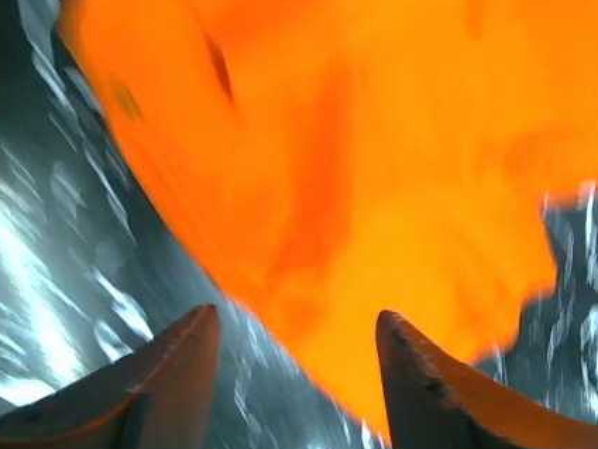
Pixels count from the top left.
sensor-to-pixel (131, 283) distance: 26.9 centimeters
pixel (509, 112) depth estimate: 31.4 centimeters
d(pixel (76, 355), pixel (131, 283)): 4.5 centimeters
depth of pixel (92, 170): 25.2 centimeters
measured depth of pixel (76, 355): 26.7 centimeters
